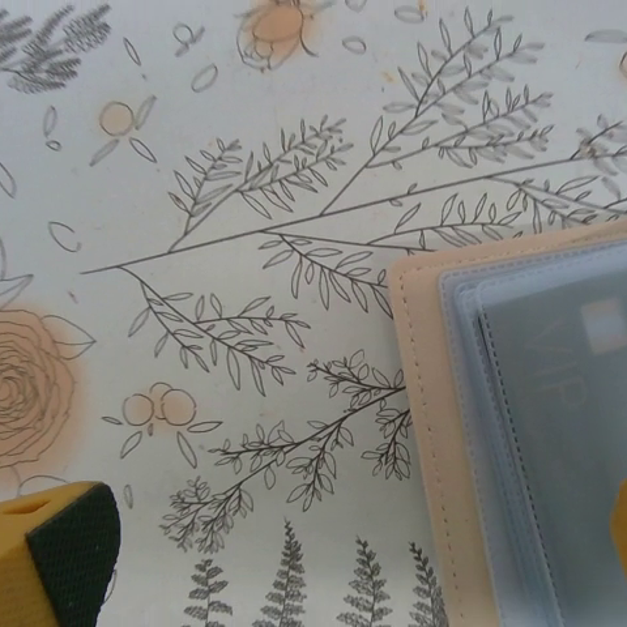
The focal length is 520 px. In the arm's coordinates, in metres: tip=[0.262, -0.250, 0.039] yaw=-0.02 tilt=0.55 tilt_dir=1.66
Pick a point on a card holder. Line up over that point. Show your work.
Card holder: at (606, 358)
Where the gripper would land: (371, 471)
Error right in the image ≈ 0.053 m
Error up in the image ≈ 0.026 m
Image right, in the arm's axes = (cos(yaw), sin(yaw)) = (cos(-0.02), sin(-0.02)) = (1.000, -0.020)
Image up, in the arm's axes = (-sin(yaw), cos(yaw)) = (0.020, 1.000)
Move = error right * image right + error up * image up = 0.053 * (1.000, -0.020) + 0.026 * (0.020, 1.000) = (0.054, 0.025) m
New position = tip + move = (0.262, -0.250) + (0.054, 0.025) = (0.316, -0.225) m
Length of the move = sqrt(0.054^2 + 0.025^2) = 0.060 m
Lined up already (within 0.02 m)? 0.060 >= 0.02, so no
